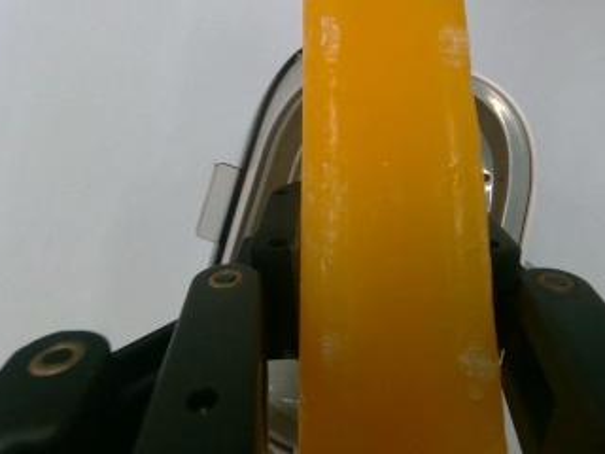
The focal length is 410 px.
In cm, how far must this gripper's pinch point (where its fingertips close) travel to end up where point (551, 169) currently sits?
11.0

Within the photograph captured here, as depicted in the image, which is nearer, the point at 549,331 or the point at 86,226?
the point at 549,331

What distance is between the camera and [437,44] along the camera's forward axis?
7.7cm

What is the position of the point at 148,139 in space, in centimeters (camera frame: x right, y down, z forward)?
(-6.5, -3.8, 18.3)

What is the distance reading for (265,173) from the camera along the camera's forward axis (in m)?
0.117

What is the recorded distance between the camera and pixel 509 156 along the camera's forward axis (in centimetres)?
16.4

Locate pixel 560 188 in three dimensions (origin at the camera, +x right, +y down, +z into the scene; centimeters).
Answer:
(10.9, -1.6, 16.4)

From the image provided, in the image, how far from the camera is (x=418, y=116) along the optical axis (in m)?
0.074

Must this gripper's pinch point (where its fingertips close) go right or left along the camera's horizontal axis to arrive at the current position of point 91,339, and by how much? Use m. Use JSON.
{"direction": "left", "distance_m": 0.047}

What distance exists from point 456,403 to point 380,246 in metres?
0.030

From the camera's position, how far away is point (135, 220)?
6.99 inches

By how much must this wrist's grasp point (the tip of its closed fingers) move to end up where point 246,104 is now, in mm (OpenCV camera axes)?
(-39, -49, 75)

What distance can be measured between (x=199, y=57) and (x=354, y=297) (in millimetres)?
155

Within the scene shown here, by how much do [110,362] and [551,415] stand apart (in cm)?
6.8

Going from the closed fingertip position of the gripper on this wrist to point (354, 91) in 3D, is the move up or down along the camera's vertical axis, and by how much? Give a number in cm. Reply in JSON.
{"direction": "up", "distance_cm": 2.1}

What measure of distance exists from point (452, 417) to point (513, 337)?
0.020 metres

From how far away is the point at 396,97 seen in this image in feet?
0.246

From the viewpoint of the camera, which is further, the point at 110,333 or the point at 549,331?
the point at 110,333

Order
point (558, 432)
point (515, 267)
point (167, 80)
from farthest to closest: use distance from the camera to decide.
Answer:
point (167, 80) → point (515, 267) → point (558, 432)

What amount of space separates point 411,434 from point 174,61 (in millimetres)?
178

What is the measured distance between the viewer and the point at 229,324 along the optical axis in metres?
0.067

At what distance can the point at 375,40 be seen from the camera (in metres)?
0.077

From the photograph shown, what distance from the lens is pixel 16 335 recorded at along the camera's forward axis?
174mm

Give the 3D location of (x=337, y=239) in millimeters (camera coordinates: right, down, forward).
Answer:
(6, 2, 72)

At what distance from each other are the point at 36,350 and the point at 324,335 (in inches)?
1.71

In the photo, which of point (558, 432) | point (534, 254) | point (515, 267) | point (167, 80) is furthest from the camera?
point (167, 80)
